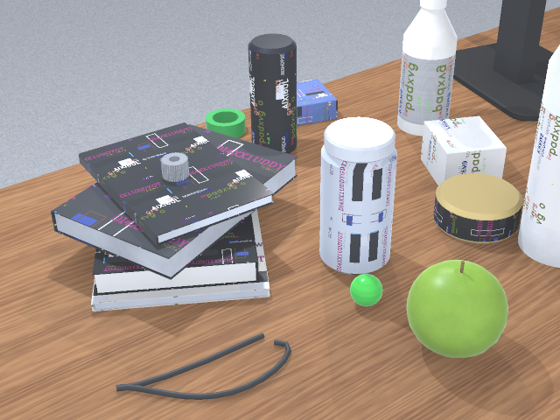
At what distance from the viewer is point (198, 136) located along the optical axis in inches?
33.52

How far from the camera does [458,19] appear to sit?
321.2 cm

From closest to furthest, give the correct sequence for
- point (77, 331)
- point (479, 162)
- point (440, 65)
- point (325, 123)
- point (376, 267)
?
point (77, 331) → point (376, 267) → point (479, 162) → point (440, 65) → point (325, 123)

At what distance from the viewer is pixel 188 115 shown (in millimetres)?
2541

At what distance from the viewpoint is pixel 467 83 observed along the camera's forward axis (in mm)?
1095

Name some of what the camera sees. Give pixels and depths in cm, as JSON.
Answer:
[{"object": "bottle", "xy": [426, 68], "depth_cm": 94.1}]

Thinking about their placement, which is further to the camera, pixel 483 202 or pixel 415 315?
pixel 483 202

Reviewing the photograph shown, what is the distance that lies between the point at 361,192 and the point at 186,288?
0.585 feet

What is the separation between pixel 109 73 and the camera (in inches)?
111.21

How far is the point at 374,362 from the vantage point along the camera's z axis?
0.662m

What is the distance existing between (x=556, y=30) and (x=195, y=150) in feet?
2.363

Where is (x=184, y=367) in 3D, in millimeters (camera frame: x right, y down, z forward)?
(-77, 127, 654)

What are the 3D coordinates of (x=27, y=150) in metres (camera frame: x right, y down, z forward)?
(-0.732, -0.174, 2.366)

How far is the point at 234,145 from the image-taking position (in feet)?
2.811

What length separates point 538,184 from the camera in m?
0.740

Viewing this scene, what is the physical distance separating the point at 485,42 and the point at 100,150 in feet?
2.195

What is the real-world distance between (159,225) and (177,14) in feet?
8.987

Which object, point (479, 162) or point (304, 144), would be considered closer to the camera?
point (479, 162)
